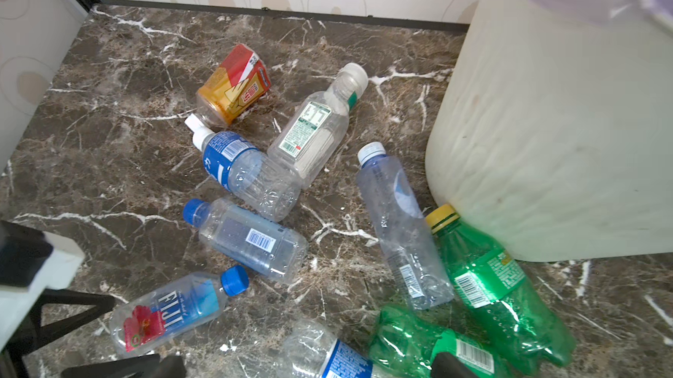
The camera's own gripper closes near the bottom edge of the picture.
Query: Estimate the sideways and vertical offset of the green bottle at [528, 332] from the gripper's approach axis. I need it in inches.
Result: right: 7.7 inches, down: 3.8 inches
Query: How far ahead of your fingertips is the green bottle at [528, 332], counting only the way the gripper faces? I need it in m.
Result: 0.097 meters
